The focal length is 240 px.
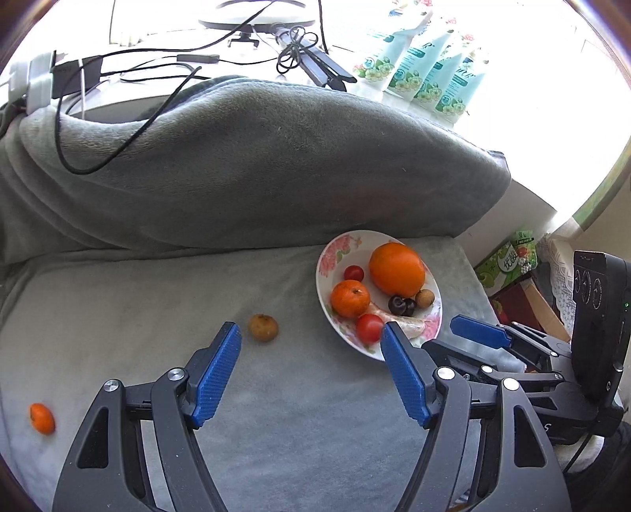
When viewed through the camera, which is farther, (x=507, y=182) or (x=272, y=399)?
(x=507, y=182)

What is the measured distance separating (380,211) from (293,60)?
22.2 centimetres

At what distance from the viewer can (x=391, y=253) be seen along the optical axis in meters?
0.280

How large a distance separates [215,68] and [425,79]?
0.370m

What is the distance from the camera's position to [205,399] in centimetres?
6.7

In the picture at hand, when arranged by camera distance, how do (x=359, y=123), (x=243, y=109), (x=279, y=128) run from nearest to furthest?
(x=243, y=109) → (x=279, y=128) → (x=359, y=123)

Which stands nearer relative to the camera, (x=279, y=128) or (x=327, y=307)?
(x=279, y=128)

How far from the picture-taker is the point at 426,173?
0.863 ft

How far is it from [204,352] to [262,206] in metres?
0.169

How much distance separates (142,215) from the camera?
0.634ft

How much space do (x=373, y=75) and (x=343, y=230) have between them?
0.268 m

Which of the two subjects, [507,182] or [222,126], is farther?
[507,182]

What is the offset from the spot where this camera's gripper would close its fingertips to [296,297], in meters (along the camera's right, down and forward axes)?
(-0.016, 0.007, 0.148)

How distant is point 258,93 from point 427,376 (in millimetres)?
196

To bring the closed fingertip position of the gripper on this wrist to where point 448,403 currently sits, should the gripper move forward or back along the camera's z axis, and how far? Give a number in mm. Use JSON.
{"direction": "back", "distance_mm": 74}

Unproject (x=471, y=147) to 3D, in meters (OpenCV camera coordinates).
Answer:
(0.221, -0.157, 0.254)

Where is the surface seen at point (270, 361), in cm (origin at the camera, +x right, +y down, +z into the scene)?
(-4.1, 10.1, 22.9)

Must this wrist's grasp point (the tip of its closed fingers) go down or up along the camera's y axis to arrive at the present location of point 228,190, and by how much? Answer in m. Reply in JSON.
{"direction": "up", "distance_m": 0.096}

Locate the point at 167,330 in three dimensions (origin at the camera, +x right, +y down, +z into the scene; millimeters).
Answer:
(-149, 71, 213)

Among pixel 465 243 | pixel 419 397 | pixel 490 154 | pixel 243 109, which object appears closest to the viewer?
pixel 419 397

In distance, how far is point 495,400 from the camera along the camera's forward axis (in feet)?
0.189

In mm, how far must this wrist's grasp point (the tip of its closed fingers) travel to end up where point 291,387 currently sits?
128

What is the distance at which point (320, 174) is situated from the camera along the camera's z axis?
0.222 metres

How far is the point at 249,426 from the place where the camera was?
18.5cm

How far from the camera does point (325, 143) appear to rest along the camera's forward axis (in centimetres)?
19.2

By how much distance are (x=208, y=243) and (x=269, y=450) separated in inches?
9.10

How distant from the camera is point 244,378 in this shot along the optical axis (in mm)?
212
